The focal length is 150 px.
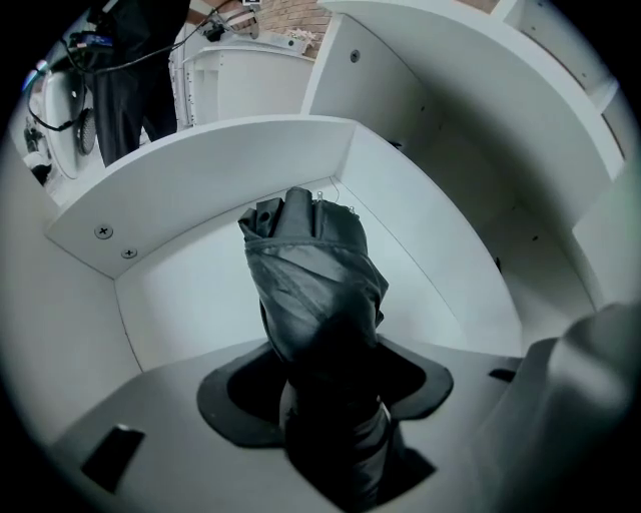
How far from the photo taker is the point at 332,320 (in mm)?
76

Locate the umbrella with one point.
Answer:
[313, 271]

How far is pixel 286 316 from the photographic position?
0.258 feet

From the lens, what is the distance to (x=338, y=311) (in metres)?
0.077

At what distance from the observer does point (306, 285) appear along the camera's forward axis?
0.249ft

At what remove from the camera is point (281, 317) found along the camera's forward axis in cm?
7.9

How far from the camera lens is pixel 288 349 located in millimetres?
78

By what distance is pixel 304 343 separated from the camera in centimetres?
7.7

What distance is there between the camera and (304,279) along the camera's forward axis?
76 millimetres
